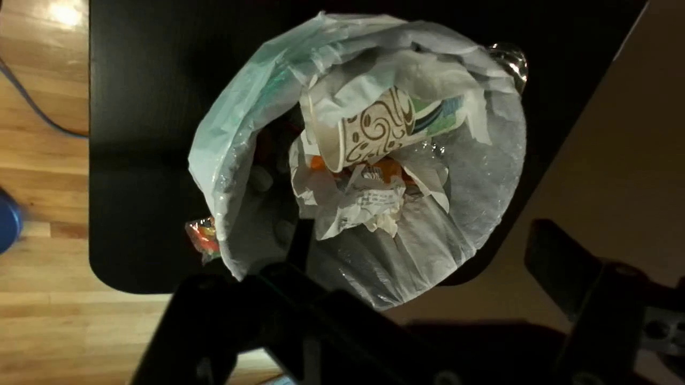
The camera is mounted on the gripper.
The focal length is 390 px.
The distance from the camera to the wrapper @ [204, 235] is 0.600 meters.
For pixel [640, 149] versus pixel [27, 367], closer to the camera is pixel [640, 149].
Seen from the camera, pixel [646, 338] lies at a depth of 0.114 meters.
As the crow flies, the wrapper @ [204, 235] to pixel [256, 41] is 0.296 meters.
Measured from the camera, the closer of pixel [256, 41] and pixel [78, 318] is pixel [256, 41].
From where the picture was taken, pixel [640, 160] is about 0.663 meters away.
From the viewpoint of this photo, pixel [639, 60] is 0.675 meters away.
